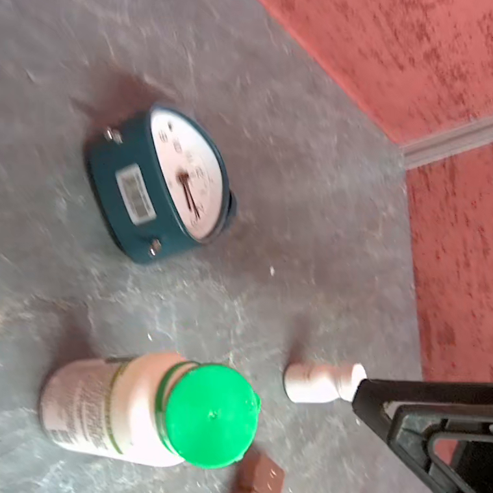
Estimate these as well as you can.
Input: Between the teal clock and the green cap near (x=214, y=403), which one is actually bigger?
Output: The teal clock.
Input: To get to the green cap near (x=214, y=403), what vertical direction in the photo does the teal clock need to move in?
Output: Down.
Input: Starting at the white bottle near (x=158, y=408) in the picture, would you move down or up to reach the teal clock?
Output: Up.
